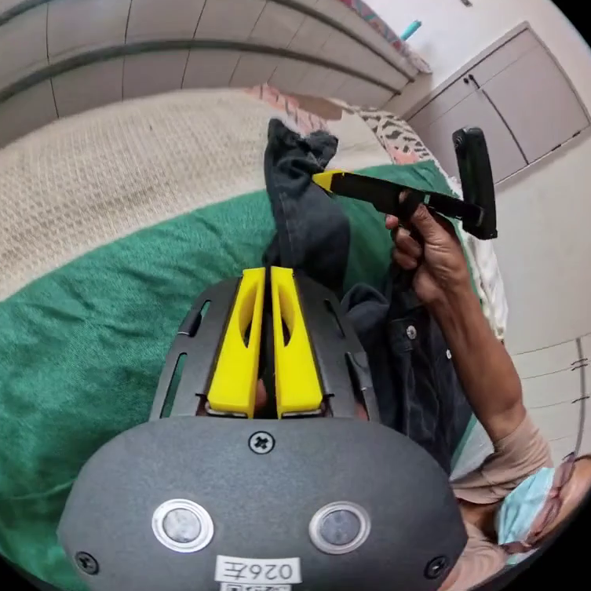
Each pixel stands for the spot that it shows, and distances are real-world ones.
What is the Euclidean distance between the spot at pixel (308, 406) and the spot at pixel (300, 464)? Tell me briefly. roughly 22mm
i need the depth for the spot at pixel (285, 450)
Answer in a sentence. The camera is 48mm from the spot at pixel (285, 450).
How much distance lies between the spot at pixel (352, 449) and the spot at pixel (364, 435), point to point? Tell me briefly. 5mm or so.
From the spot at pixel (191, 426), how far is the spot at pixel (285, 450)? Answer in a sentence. It comes to 25mm.
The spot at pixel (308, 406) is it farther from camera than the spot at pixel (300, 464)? yes
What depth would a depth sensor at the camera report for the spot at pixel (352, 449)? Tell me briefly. About 50mm.
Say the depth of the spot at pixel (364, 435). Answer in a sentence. The spot at pixel (364, 435) sits about 53mm away.
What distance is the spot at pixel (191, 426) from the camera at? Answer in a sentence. I'd say 49mm.
